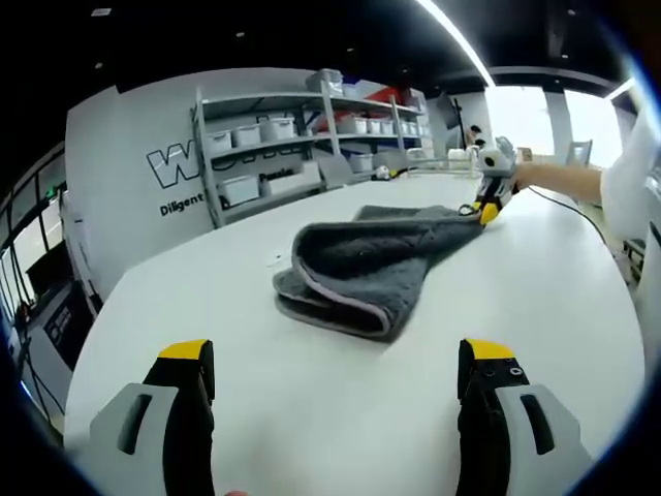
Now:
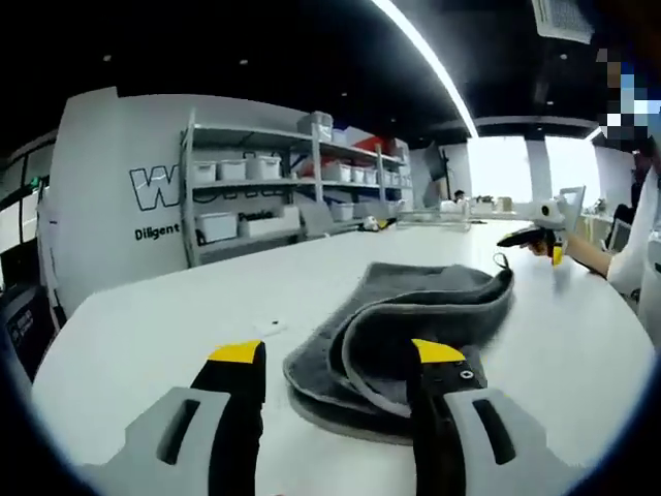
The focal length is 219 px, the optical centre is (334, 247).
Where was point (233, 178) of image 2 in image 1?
[249, 143]
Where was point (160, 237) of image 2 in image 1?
[185, 208]
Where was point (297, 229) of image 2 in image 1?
[318, 183]
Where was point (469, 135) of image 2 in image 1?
[486, 84]
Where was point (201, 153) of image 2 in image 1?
[215, 124]
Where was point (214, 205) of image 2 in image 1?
[234, 170]
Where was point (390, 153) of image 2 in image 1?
[406, 103]
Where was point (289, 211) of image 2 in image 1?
[308, 166]
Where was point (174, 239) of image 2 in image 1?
[199, 208]
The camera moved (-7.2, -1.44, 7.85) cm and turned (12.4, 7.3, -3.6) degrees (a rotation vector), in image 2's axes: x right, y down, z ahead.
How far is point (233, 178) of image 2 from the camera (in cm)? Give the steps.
Match in image 1: (249, 143)
Lens distortion: too large to triangulate
Estimated depth ≈ 193.4 cm
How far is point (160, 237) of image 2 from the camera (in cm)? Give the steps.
Match in image 1: (185, 208)
Lens distortion: too large to triangulate
Estimated depth ≈ 175.2 cm
